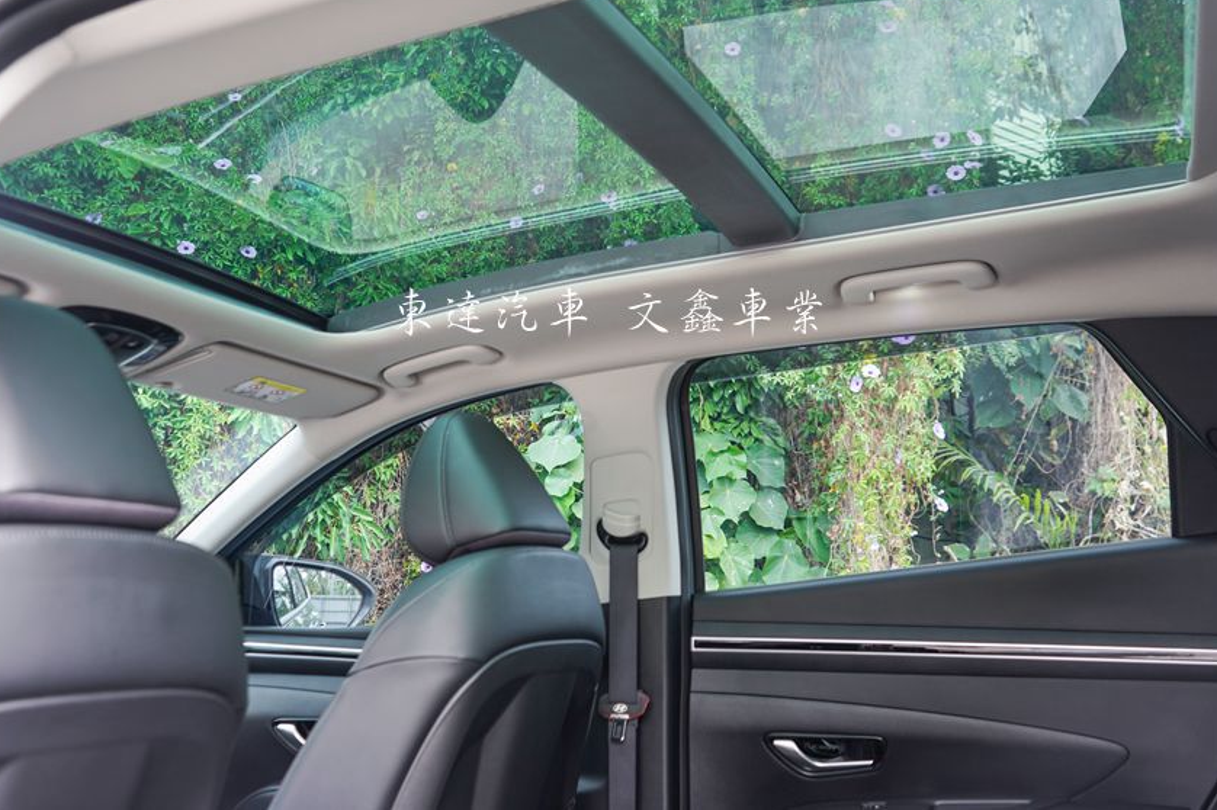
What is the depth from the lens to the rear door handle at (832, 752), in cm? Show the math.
Edges: (768, 748), (884, 748)
Actual size parallel to the image plane ≈ 17.0 cm
Size in pixels = 884 - 768 = 116 px
Focal length ≈ 1160 px
Distance = focal length · actual size / size in pixels = 1160 · 17.0 / 116 = 170.0 cm
